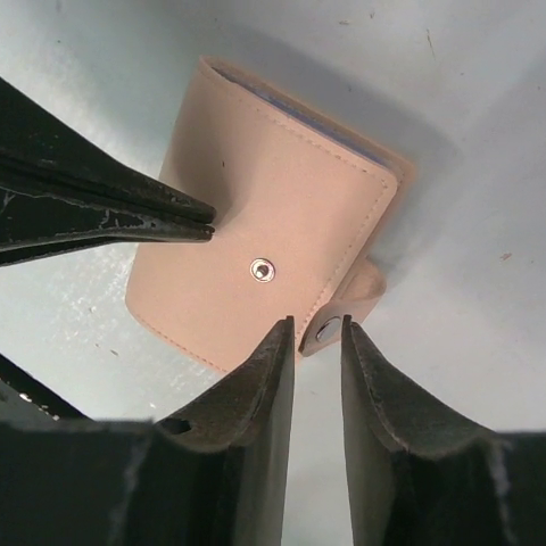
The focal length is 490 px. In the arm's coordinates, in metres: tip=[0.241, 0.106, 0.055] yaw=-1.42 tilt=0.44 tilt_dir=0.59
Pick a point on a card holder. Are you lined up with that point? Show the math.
Card holder: pixel (302, 184)
Going straight down, the gripper lands at: (327, 295)
Error right in the picture ~ -0.008 m
Error up in the picture ~ 0.039 m
Picture right, in the arm's axes = (cos(yaw), sin(yaw)) = (cos(-1.42), sin(-1.42)) = (0.150, -0.989)
Picture up, in the arm's axes = (-sin(yaw), cos(yaw)) = (0.989, 0.150)
Move = error right * picture right + error up * picture up = -0.008 * (0.150, -0.989) + 0.039 * (0.989, 0.150) = (0.037, 0.014) m
New position = tip + move = (0.241, 0.106) + (0.037, 0.014) = (0.278, 0.120) m
Distance to move = sqrt(0.037**2 + 0.014**2) = 0.040 m
Lined up (within 0.02 m)? 0.040 >= 0.02, so no
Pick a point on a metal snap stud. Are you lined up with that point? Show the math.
Metal snap stud: pixel (262, 267)
Going straight down, the gripper lands at: (327, 295)
Error right in the picture ~ -0.022 m
Error up in the picture ~ 0.008 m
Picture right, in the arm's axes = (cos(yaw), sin(yaw)) = (cos(-1.42), sin(-1.42)) = (0.150, -0.989)
Picture up, in the arm's axes = (-sin(yaw), cos(yaw)) = (0.989, 0.150)
Move = error right * picture right + error up * picture up = -0.022 * (0.150, -0.989) + 0.008 * (0.989, 0.150) = (0.005, 0.023) m
New position = tip + move = (0.241, 0.106) + (0.005, 0.023) = (0.246, 0.129) m
Distance to move = sqrt(0.005**2 + 0.023**2) = 0.024 m
Lined up (within 0.02 m)? 0.024 >= 0.02, so no
